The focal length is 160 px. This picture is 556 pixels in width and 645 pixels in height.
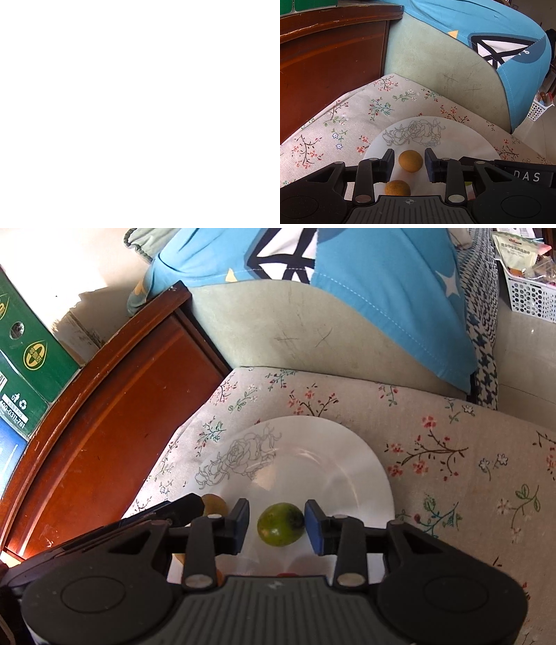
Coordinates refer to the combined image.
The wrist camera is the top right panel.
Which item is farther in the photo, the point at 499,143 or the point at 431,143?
the point at 499,143

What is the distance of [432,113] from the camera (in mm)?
282

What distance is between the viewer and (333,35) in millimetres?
184

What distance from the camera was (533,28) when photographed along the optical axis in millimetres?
180

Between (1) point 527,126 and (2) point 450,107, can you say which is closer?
(2) point 450,107

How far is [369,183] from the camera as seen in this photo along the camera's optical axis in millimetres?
72

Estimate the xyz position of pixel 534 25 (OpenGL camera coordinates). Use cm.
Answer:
(19.1, 14.0, -17.9)

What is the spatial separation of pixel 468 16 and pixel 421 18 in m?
0.09

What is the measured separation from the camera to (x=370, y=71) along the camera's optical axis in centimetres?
31.5

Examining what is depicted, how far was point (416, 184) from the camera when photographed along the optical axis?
0.598 feet

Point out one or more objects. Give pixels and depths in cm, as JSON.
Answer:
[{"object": "round orange-brown fruit", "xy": [410, 161], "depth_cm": 18.5}, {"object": "white plate", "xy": [454, 141], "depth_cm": 24.2}, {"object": "dark wooden cabinet", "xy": [303, 62], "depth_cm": 16.5}, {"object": "blue cover", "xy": [453, 20], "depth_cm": 23.6}]

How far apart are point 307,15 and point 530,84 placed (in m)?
0.33

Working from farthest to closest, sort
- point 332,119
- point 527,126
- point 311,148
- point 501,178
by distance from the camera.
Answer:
point 527,126 > point 332,119 > point 311,148 > point 501,178

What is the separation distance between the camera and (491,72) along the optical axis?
249 mm

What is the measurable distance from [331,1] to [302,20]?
41 mm

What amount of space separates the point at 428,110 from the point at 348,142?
0.483 ft

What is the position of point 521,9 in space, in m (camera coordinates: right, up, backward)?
(2.717, 2.678, -2.839)

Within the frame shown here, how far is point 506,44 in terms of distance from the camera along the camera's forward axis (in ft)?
0.69
